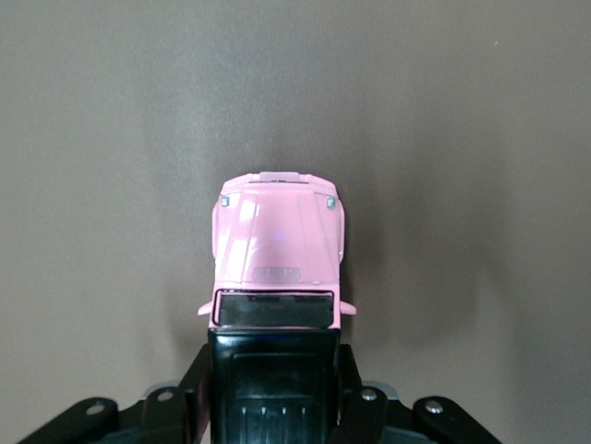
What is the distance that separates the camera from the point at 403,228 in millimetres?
159

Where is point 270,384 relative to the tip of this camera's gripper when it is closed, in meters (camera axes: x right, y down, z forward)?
(0.001, -0.012, -0.050)

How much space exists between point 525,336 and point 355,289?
8.2 centimetres

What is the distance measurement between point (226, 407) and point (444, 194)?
12.1cm

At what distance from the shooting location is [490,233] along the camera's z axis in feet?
0.521

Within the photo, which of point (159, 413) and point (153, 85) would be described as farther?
point (153, 85)

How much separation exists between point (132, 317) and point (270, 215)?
0.290 ft

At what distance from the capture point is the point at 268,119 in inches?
6.06

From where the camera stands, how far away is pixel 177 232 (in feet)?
0.521

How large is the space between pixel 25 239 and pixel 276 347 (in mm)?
128

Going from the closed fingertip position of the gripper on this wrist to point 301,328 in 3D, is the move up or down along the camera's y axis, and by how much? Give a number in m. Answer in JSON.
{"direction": "up", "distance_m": 0.029}

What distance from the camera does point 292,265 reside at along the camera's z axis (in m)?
0.123

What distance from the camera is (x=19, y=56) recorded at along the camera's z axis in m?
0.151

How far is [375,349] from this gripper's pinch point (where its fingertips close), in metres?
0.046

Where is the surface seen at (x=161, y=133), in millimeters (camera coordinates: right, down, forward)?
(-59, -40, 154)

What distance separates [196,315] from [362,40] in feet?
0.462

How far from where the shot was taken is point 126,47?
15.1 cm

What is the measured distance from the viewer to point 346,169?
6.15 inches

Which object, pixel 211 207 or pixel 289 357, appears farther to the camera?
pixel 211 207

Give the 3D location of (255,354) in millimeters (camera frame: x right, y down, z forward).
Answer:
(-14, 41, 115)

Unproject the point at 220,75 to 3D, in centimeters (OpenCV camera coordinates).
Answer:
(-3.3, -6.4, 15.2)

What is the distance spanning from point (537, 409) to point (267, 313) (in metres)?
0.144

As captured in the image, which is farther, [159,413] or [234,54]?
[234,54]

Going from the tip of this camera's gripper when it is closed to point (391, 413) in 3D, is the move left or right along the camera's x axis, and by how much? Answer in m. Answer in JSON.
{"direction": "right", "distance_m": 0.039}

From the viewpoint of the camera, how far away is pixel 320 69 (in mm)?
152
